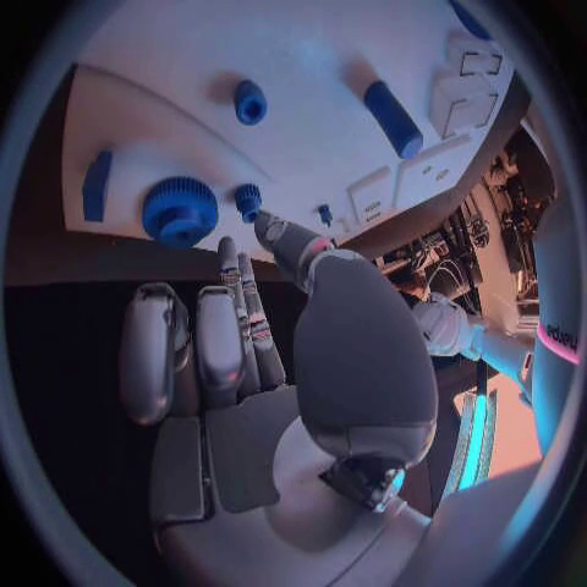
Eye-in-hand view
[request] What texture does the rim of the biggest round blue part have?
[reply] Its rim is ridged with many small teeth.
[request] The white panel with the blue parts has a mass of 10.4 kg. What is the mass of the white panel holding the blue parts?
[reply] 10.4 kg
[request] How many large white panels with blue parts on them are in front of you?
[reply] There is one white panel with blue parts.
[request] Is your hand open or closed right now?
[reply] Partly closed
[request] What distance separates the blue gear at pixel <179, 212> from the camera? Give it in centimetres.
[reply] about 9.8 cm
